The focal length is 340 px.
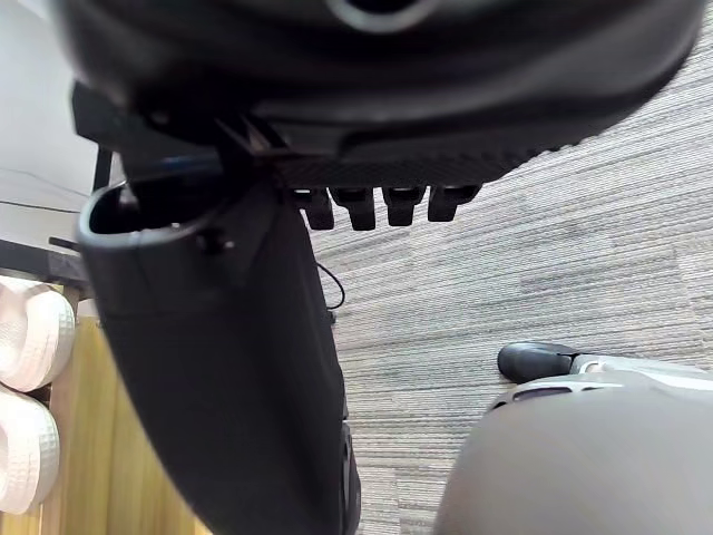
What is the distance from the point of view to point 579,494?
0.329ft

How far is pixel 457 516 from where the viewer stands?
0.112 m

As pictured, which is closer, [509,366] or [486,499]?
[486,499]

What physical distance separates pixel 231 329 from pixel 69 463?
35.6 centimetres

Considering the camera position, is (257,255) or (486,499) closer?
(257,255)

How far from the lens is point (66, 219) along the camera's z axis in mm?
1064

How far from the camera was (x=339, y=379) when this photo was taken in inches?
2.99

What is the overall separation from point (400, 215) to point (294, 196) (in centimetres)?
6.7

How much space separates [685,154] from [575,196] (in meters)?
0.155

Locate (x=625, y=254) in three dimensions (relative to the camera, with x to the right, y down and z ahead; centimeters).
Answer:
(39.3, -2.9, 50.0)

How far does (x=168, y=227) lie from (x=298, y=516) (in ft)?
0.178

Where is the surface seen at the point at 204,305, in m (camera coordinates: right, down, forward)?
(-0.020, 0.004, 0.043)

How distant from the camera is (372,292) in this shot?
0.678 metres

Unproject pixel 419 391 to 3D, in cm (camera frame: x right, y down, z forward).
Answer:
(10.1, 20.9, 59.6)

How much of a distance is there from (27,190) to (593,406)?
141.5 cm

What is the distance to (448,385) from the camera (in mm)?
577

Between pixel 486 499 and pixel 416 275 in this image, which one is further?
pixel 416 275

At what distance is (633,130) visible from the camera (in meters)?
0.529

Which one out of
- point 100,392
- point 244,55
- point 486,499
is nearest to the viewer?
point 244,55

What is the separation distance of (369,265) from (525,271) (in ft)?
0.953

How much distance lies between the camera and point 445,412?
1.872ft

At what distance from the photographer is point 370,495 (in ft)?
1.965

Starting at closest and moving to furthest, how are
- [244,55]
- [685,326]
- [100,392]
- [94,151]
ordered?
[244,55]
[100,392]
[685,326]
[94,151]
